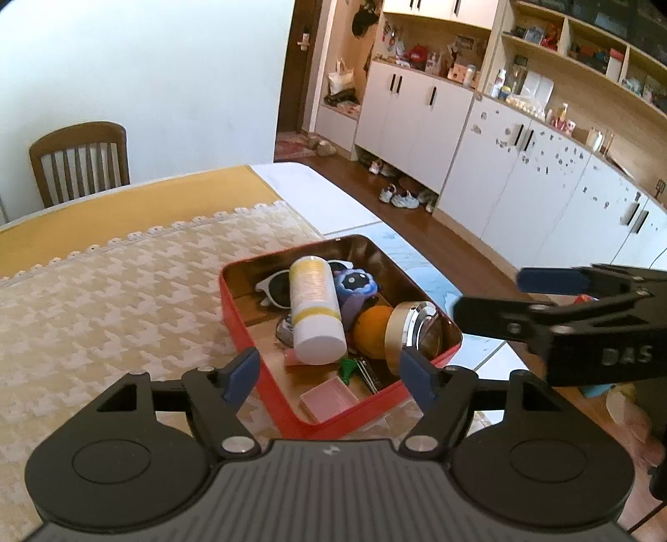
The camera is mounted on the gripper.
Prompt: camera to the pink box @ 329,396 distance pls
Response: about 0.258m

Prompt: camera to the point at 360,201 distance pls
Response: about 2.147m

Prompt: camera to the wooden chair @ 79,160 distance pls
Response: about 0.806m

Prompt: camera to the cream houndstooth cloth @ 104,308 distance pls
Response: about 0.294m

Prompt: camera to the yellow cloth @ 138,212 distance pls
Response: about 0.435m

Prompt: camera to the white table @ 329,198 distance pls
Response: about 0.564m

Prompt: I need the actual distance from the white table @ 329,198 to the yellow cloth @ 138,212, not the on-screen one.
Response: about 0.342m

